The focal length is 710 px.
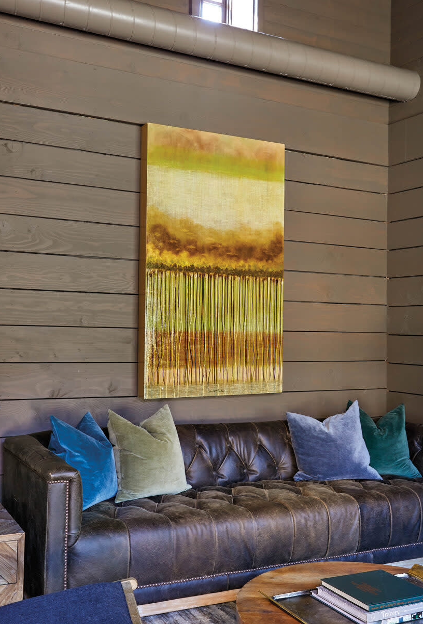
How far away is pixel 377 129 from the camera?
5021 mm

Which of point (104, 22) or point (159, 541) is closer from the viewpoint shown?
point (159, 541)

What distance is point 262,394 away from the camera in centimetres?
452

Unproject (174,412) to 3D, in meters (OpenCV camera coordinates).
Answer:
(-0.22, 0.60, 4.19)

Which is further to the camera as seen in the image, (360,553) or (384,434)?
(384,434)

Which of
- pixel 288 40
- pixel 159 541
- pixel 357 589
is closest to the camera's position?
pixel 357 589

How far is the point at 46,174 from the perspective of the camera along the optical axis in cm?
383

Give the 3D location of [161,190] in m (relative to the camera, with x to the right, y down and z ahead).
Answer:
(-0.29, -0.71, 4.08)

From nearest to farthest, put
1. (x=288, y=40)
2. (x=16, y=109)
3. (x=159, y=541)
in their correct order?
(x=159, y=541) < (x=16, y=109) < (x=288, y=40)

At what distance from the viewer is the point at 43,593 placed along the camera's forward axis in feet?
9.64

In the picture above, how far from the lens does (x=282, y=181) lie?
4.52 m

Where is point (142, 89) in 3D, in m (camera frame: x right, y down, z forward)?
(-0.40, -1.30, 4.10)

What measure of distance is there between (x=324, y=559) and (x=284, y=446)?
0.84 meters

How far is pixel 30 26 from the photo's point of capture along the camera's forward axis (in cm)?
376

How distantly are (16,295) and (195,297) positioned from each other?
1.04 m

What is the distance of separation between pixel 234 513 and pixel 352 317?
2.01 metres

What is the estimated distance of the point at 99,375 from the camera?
3980mm

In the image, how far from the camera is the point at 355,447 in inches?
162

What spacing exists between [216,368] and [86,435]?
106 centimetres

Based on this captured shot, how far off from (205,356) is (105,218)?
1007mm

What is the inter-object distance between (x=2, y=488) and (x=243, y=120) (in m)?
2.60

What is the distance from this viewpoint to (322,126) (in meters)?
4.76

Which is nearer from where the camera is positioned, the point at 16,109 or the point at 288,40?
the point at 16,109
